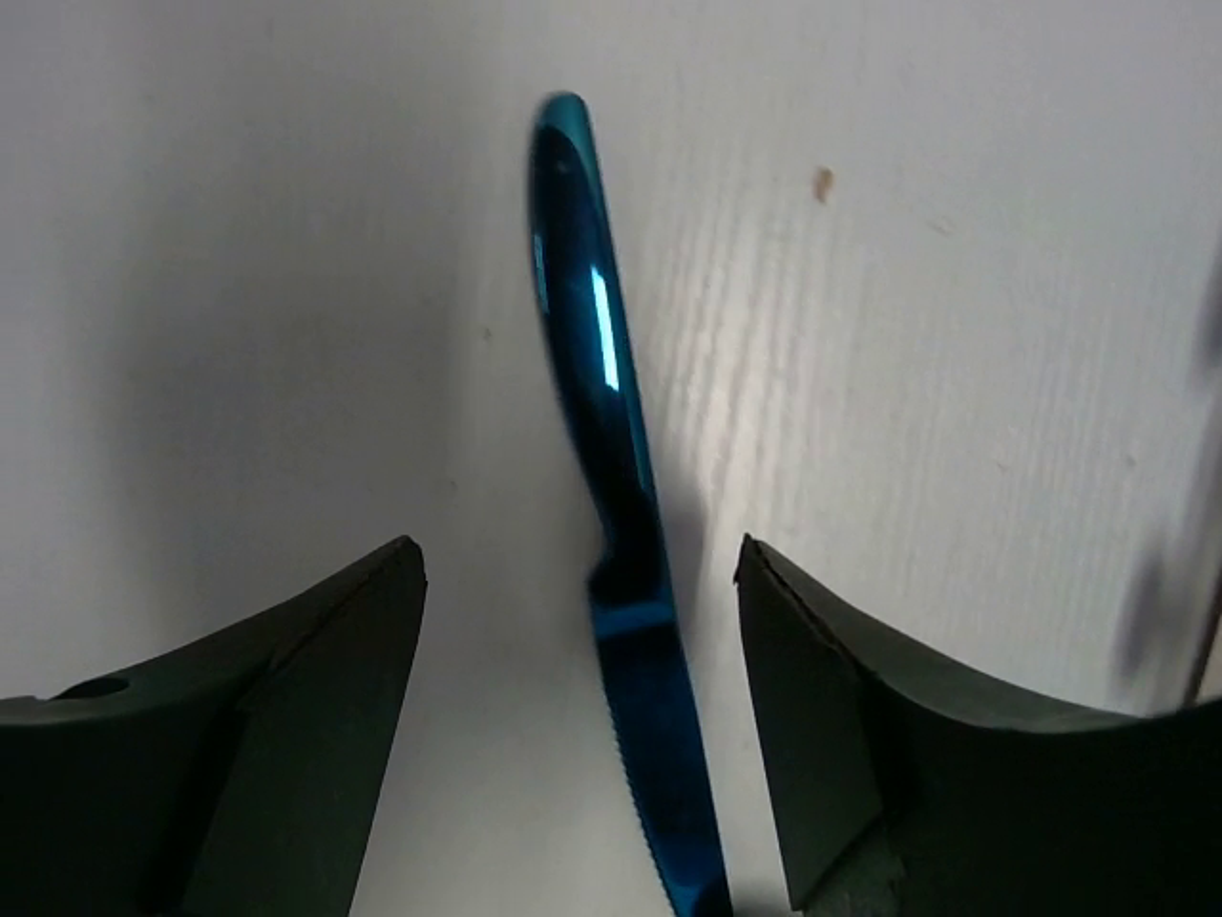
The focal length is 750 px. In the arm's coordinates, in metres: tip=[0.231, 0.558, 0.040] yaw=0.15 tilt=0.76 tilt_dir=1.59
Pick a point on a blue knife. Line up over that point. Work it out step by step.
Blue knife: pixel (608, 440)
Where the gripper would land: (573, 531)
Offset right in the picture ≈ 0.007 m
Offset up in the picture ≈ 0.021 m
Picture right, in the arm's axes = (cos(yaw), sin(yaw)) = (cos(0.15), sin(0.15)) = (0.989, 0.149)
Picture up, in the arm's axes = (-sin(yaw), cos(yaw)) = (-0.149, 0.989)
Move = offset right × picture right + offset up × picture up = 0.007 × (0.989, 0.149) + 0.021 × (-0.149, 0.989) = (0.004, 0.022) m
Target = tip + move = (0.231, 0.558) + (0.004, 0.022) = (0.235, 0.580) m
Length of the move = √(0.004² + 0.022²) = 0.022 m
Lined up already (within 0.02 m)? 0.022 ≥ 0.02, so no
